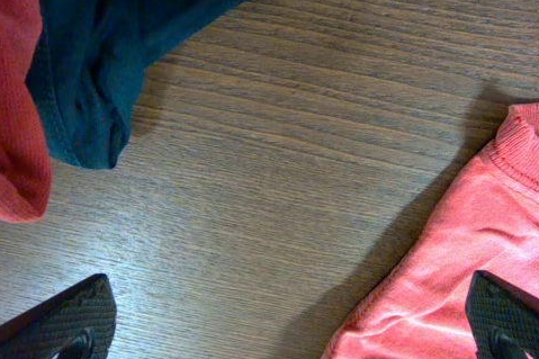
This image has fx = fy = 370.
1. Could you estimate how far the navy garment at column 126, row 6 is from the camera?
120 mm
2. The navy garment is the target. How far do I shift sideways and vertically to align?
Left: 55 mm and up: 66 mm
